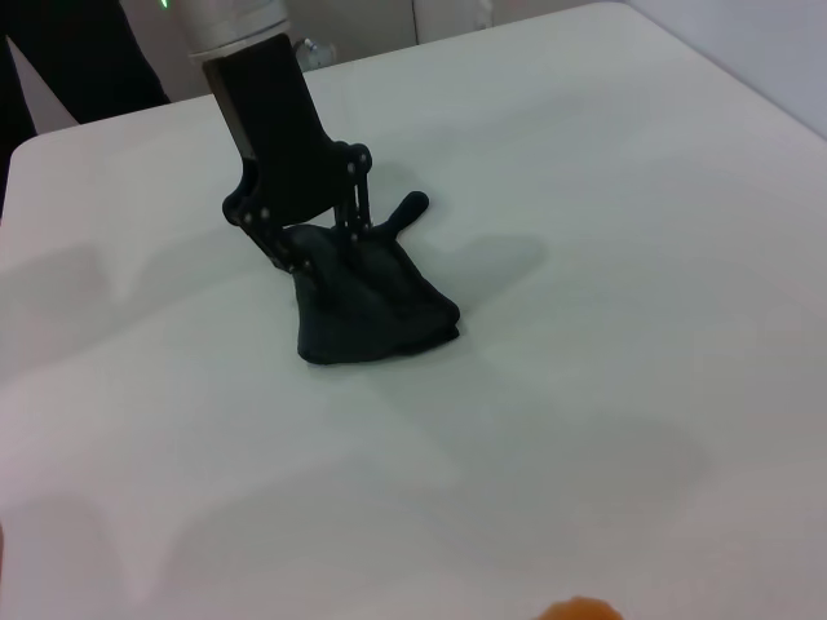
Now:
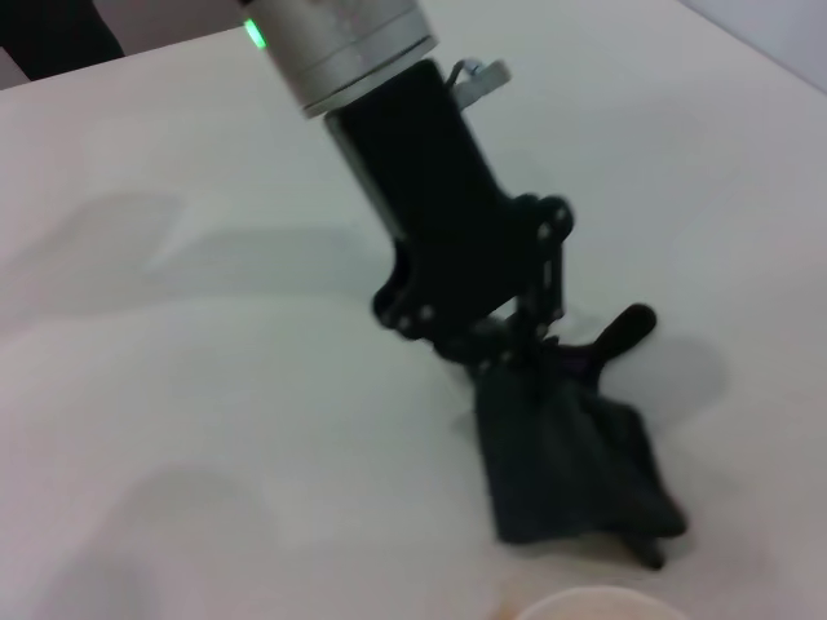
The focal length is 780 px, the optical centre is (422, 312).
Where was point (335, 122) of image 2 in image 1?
moved
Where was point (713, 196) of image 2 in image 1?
[750, 275]
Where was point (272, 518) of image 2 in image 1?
[288, 602]
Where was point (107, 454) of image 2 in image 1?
[126, 522]
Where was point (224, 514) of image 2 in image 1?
[240, 595]
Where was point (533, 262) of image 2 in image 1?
moved
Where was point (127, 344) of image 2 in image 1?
[151, 406]
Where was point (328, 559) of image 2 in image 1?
out of view
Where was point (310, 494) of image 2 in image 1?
[328, 577]
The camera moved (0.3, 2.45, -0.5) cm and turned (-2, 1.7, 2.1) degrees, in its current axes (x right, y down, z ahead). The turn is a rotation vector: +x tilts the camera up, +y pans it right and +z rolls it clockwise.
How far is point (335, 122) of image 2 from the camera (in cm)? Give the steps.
Match in image 1: it moved, so can't triangulate
Depth ≈ 27.3 cm
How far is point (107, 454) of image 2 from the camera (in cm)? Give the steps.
Match in image 1: (126, 522)
Lens distortion: small
With the camera's turn undone = (126, 522) rotated by (2, -1.7, -2.1) degrees = (109, 506)
Parallax in y = 506 − 454 = 52 px
Pixels from centre = 506 − 312 = 194 px
Depth = (focal length × move down − pixels from centre × move ahead) ÷ parallax = (780 × 2.45 − 194 × (-0.5)) ÷ 52 = (1911 − (-97)) ÷ 52 = 2008 ÷ 52 = 38.6 cm
